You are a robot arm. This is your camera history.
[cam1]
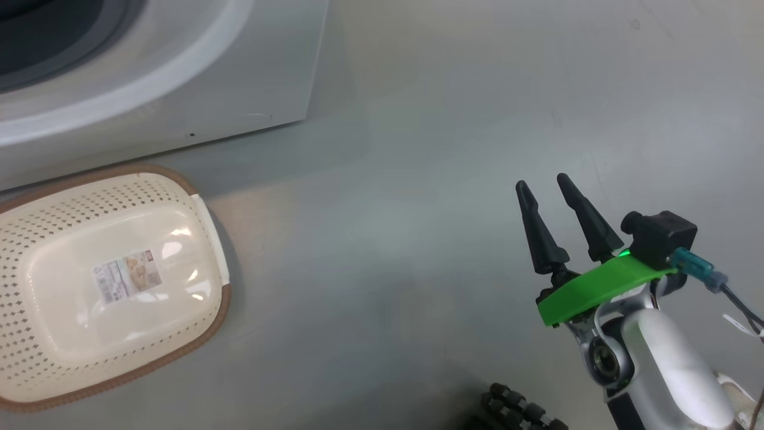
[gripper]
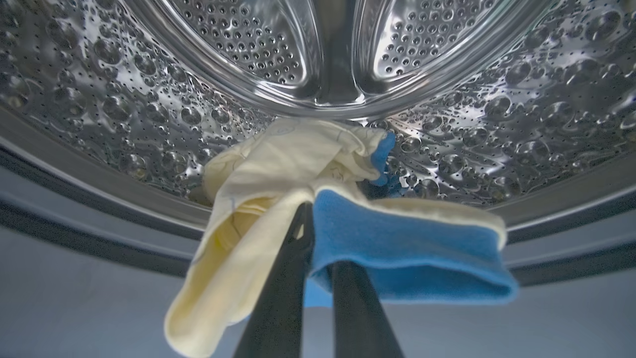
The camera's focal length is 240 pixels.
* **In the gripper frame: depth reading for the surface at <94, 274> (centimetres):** 15.1
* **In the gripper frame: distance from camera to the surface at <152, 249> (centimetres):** 18.3
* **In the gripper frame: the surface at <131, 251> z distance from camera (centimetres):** 17.5
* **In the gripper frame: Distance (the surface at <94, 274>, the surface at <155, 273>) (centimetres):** 3.6
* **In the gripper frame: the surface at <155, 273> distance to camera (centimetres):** 17.5
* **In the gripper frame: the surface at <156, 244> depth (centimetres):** 18.6
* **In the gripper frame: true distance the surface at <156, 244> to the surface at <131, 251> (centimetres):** 1.6
